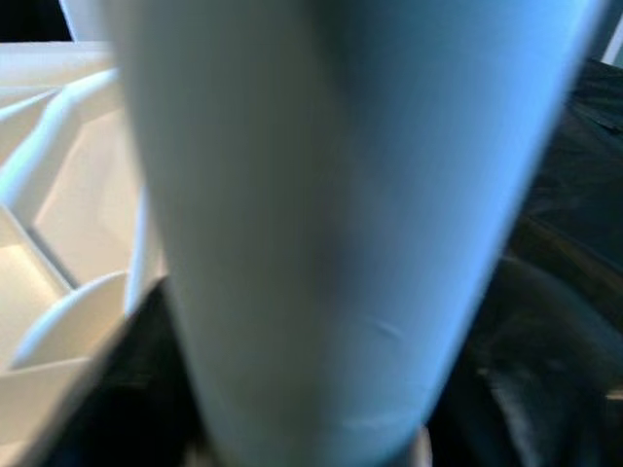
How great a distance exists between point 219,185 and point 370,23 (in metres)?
0.031

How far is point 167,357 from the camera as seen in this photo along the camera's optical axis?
61 mm

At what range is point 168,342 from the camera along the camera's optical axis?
6.3 centimetres

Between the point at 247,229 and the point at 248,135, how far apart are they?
0.014 meters

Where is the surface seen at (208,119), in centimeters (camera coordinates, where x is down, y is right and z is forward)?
(-1.7, -1.5, 5.9)

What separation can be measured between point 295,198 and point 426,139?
2.1cm

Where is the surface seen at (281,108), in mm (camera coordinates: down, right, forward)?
(-17, -4, 54)

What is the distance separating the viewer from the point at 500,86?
61mm

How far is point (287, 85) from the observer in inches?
2.06

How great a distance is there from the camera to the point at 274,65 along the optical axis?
0.168ft

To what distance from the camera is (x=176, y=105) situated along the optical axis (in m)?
0.063

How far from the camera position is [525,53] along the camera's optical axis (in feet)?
0.207

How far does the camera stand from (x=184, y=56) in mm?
55

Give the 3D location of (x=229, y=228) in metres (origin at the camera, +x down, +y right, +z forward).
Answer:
(0.000, -0.013, 0.061)

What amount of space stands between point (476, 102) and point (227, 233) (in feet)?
0.145

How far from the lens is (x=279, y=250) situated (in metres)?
0.059
